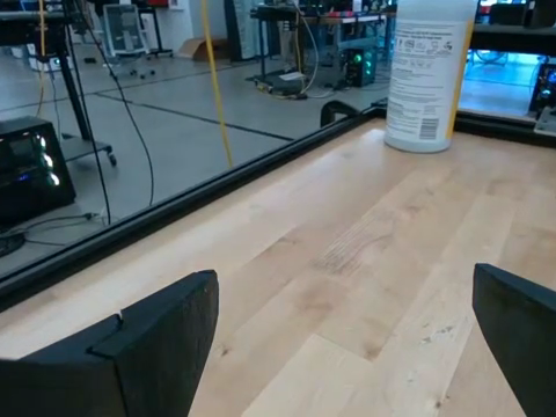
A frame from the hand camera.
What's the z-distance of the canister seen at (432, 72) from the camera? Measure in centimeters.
About 50.0cm.
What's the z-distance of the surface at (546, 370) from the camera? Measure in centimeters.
About 7.2cm.
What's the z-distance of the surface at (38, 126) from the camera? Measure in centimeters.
About 210.0cm.
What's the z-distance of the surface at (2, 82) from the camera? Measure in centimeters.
About 416.7cm.
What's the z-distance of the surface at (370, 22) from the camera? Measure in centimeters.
About 463.6cm.
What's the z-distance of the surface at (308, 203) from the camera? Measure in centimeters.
About 43.2cm.
